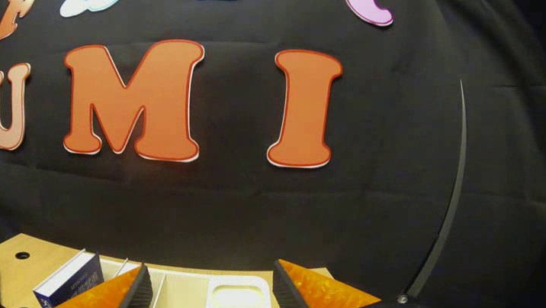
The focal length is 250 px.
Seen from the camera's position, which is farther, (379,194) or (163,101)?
(379,194)

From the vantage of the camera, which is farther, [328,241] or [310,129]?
[328,241]

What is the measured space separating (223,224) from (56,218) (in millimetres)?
520

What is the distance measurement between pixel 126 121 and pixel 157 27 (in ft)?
0.859

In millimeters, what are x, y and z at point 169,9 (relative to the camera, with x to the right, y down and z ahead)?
(-211, -390, 445)

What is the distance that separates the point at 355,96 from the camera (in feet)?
1.851

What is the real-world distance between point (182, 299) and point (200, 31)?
24.71 inches

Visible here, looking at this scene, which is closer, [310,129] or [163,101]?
[163,101]

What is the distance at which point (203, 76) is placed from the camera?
18.86 inches

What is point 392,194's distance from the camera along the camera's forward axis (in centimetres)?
65.0

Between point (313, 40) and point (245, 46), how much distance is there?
0.547ft

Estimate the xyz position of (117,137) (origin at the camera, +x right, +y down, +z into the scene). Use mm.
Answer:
(-346, -46, 469)

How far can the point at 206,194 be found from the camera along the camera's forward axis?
55.2 centimetres

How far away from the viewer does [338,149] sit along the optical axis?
58.1 cm

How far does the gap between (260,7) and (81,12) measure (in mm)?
476

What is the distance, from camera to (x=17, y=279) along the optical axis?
282 millimetres

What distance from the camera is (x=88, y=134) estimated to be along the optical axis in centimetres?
45.2

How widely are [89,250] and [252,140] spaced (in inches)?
24.83

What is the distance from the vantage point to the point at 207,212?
567 mm

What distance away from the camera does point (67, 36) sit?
0.394m

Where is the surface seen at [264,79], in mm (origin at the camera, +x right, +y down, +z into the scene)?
(-10, -181, 507)
